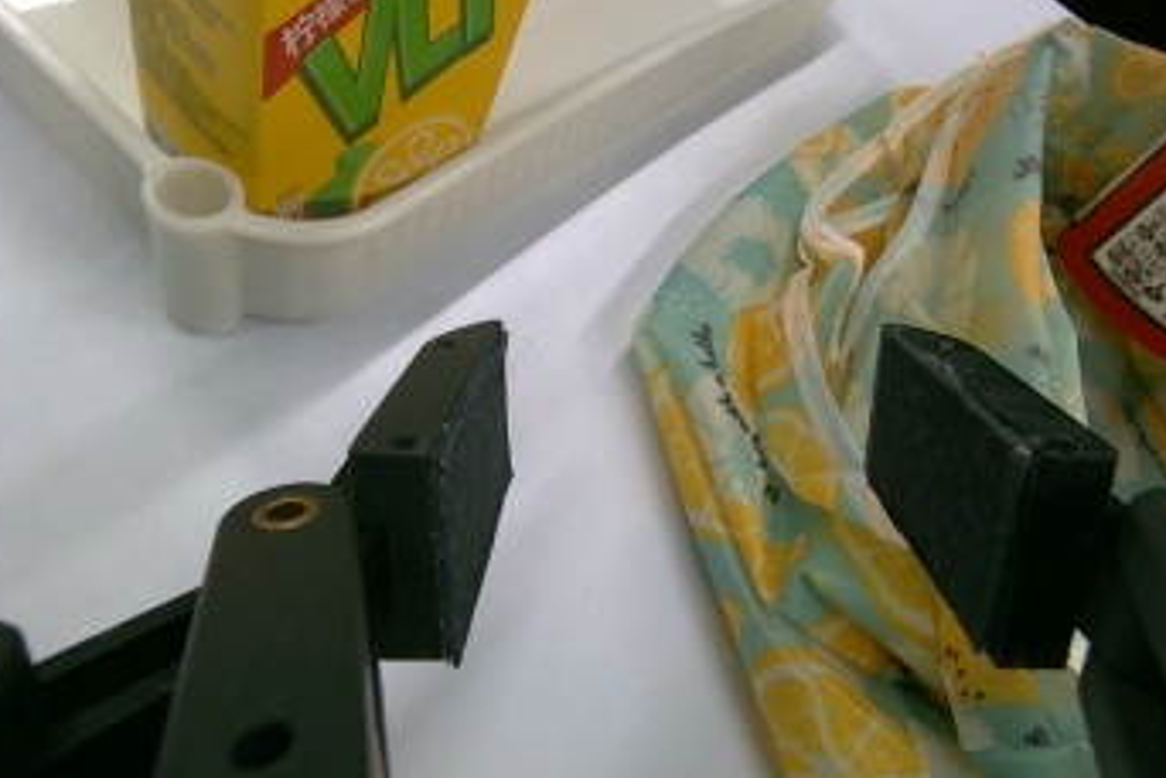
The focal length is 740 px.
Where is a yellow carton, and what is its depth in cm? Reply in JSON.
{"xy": [322, 63], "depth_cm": 13.0}
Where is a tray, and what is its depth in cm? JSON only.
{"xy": [646, 29], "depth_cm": 28.4}
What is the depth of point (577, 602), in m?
0.16
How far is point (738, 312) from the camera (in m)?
0.20
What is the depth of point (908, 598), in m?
0.15
